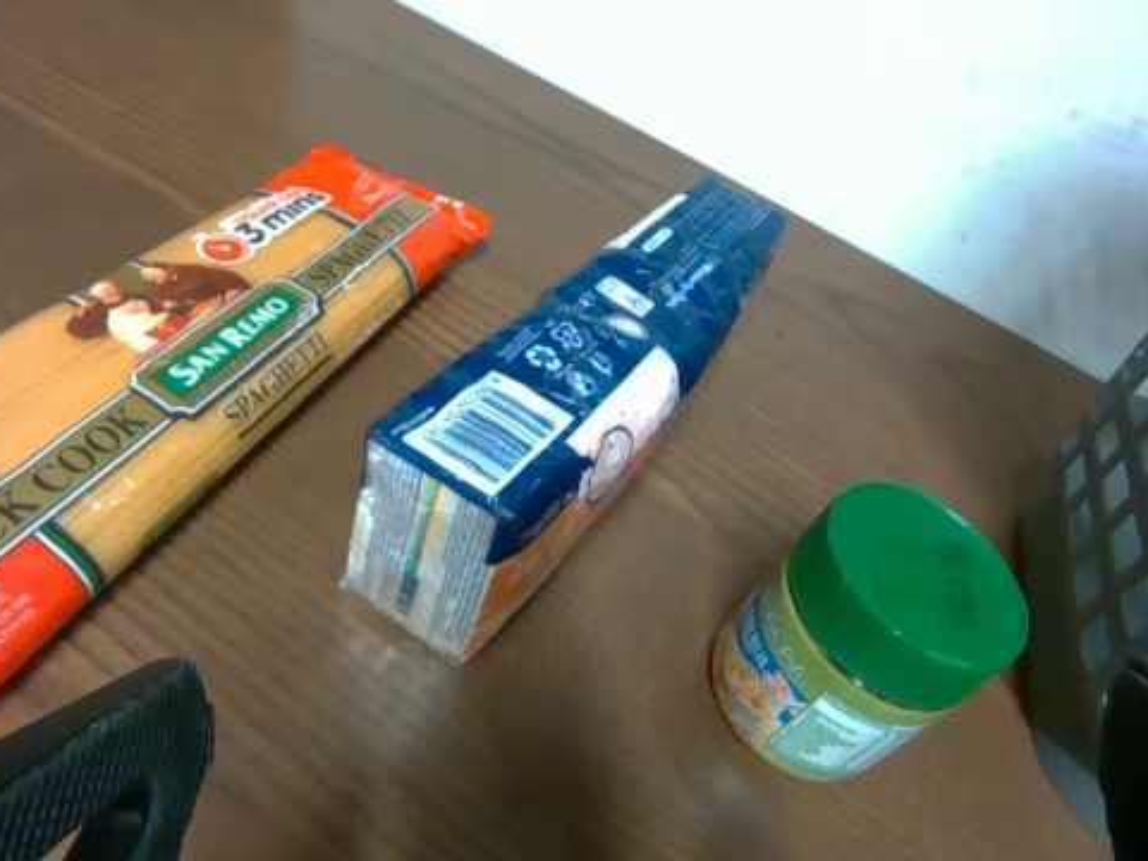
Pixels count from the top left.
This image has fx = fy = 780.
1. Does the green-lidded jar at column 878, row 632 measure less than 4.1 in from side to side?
yep
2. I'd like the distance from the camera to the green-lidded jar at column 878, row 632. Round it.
roughly 8 in
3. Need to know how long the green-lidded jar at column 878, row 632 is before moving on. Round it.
roughly 4 in
